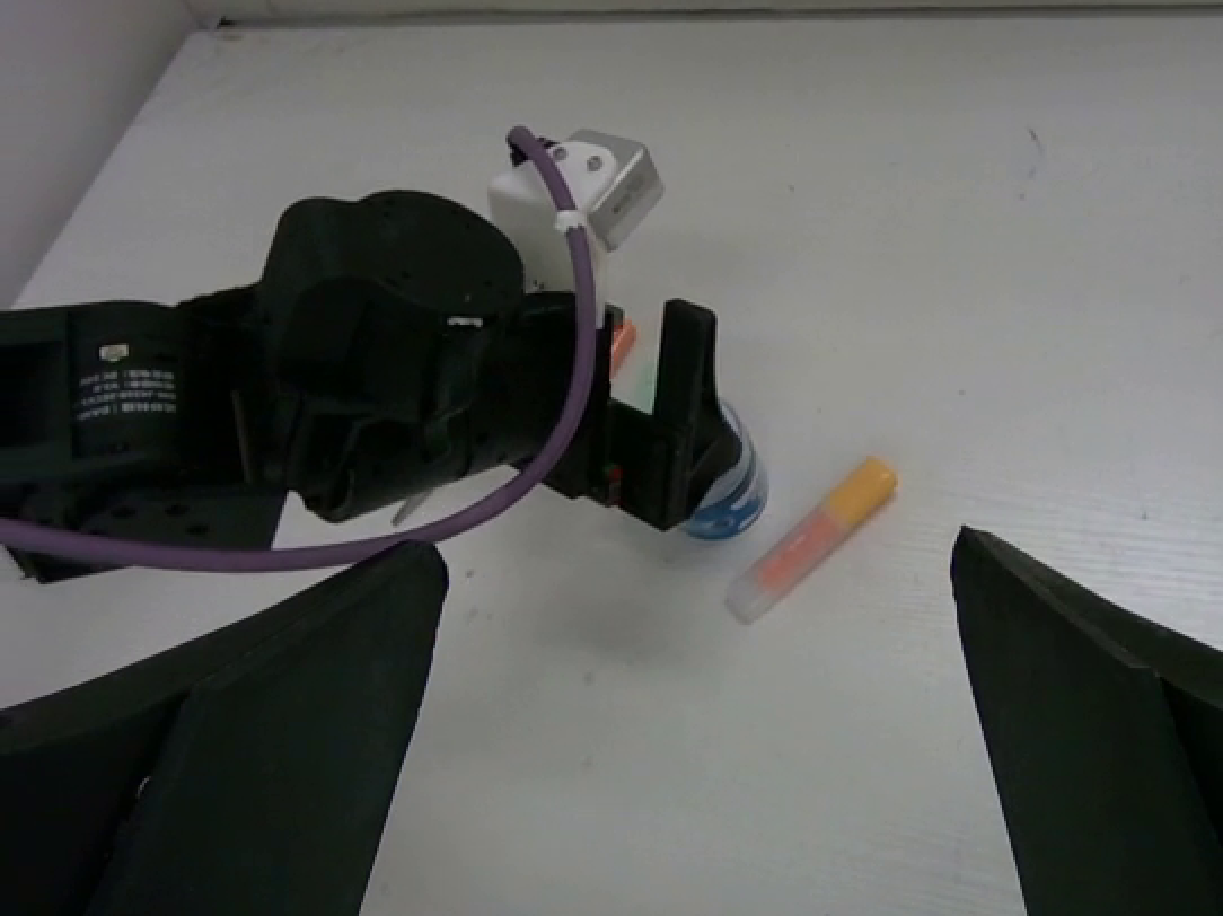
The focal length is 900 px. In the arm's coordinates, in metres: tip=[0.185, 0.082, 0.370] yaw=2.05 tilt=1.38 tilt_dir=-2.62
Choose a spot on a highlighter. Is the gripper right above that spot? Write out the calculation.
Highlighter: pixel (865, 490)
Going straight down, the gripper lands at: (869, 805)
Offset right in the image ≈ 0.013 m
Offset up in the image ≈ 0.166 m
Image right, in the arm's axes = (cos(yaw), sin(yaw)) = (cos(2.05), sin(2.05)) = (-0.461, 0.887)
Image up, in the arm's axes = (-sin(yaw), cos(yaw)) = (-0.887, -0.461)
Move = offset right · image right + offset up · image up = 0.013 · (-0.461, 0.887) + 0.166 · (-0.887, -0.461) = (-0.153, -0.065) m
Goal = tip + move = (0.185, 0.082) + (-0.153, -0.065) = (0.032, 0.017) m
Distance to move = √((-0.153)² + (-0.065)²) = 0.166 m
Lined up (within 0.02 m)? 0.166 ≥ 0.02, so no
